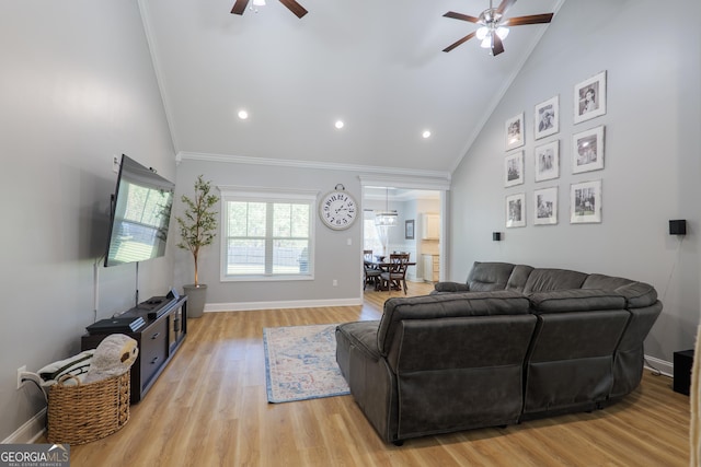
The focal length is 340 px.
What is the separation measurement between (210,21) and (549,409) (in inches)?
195

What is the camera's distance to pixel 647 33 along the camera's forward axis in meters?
3.33

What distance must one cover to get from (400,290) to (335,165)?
134 inches

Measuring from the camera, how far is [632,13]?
3.47 metres

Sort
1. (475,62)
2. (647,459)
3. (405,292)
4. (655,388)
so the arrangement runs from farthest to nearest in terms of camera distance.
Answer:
(405,292), (475,62), (655,388), (647,459)

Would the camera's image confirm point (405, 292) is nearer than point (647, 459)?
No

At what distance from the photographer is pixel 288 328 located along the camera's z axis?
452cm

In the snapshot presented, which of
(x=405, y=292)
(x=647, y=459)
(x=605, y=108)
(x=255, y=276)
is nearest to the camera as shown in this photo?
(x=647, y=459)

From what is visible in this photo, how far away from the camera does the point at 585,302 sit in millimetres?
2189

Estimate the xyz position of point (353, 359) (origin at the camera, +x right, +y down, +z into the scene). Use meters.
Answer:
(0.02, 0.95, 2.55)

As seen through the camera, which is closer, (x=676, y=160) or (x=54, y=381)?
(x=54, y=381)

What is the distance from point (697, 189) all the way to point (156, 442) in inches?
181

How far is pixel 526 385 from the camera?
2.21m

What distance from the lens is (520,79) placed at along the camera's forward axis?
497 cm

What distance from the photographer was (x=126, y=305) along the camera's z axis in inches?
135

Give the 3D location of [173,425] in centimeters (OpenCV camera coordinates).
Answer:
(-117, 128, 224)

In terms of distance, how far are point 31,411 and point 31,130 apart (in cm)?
172

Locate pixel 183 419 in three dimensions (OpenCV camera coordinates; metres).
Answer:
(-1.15, 1.28, 2.31)

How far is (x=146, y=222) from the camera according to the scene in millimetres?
3201

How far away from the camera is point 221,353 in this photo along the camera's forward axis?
357cm

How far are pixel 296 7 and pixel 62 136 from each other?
2.14 metres

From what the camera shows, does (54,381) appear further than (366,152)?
No

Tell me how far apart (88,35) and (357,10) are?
2743 mm
